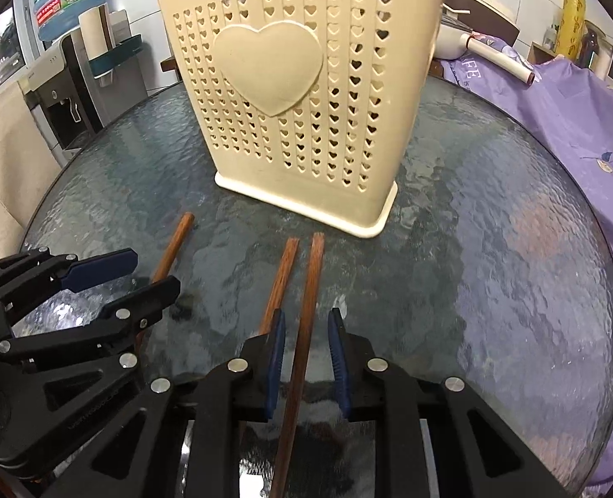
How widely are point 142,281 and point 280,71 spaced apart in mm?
150

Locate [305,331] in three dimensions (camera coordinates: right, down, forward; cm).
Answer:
(-0.1, 4.2, 12.6)

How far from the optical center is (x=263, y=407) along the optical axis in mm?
62

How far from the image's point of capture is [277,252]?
0.514 ft

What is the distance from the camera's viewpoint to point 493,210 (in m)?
0.176

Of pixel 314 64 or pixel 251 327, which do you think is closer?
pixel 314 64

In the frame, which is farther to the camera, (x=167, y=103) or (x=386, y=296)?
(x=167, y=103)

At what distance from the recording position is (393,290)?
14.1cm

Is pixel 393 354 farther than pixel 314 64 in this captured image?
Yes

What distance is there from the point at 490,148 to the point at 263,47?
0.284 m

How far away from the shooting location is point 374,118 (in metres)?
0.097

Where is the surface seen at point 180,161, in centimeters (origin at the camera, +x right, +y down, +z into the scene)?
(-12.1, -8.4, 21.7)

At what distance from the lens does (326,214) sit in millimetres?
163

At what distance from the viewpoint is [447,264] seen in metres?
0.150

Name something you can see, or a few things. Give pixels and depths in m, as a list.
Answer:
- holder (301, 118): 0.111 m
- single chopstick (176, 243): 0.158 m

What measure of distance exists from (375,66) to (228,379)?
0.118 metres

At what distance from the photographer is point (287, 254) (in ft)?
0.505

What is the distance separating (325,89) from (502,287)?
16.4 cm
